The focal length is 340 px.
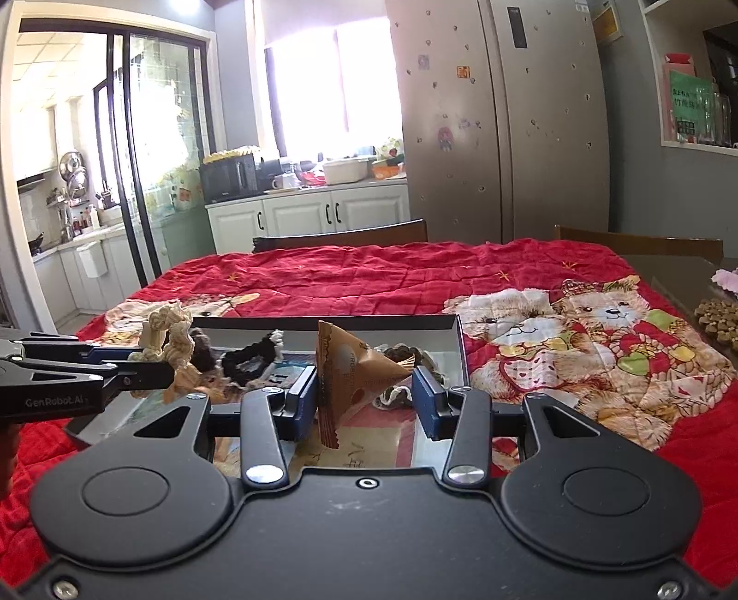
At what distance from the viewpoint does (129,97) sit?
1.37 metres

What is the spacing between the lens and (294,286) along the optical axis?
0.54m

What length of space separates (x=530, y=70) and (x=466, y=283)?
117.7cm

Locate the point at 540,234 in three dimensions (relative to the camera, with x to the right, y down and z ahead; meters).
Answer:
(0.730, -0.237, 1.306)

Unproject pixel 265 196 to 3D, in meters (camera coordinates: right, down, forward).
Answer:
(-0.599, -0.557, 1.924)

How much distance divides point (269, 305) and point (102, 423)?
28.6 cm

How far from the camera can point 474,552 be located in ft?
0.12

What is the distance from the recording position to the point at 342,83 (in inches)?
78.41

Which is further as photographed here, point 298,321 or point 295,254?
point 295,254

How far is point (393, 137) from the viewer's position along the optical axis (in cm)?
195.0

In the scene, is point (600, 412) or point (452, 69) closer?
point (600, 412)

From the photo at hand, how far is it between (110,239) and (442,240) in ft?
8.10

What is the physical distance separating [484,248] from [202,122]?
2360mm

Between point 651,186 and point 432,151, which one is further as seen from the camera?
point 432,151

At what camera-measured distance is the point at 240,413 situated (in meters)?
0.09

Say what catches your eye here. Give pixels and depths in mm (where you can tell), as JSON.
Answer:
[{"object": "tray", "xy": [457, 346]}, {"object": "brown triangular packet", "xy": [355, 374], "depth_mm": 132}, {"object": "scrunchie", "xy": [169, 333], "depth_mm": 210}]

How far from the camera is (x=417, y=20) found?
1.08 metres

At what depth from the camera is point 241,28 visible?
6.065 ft
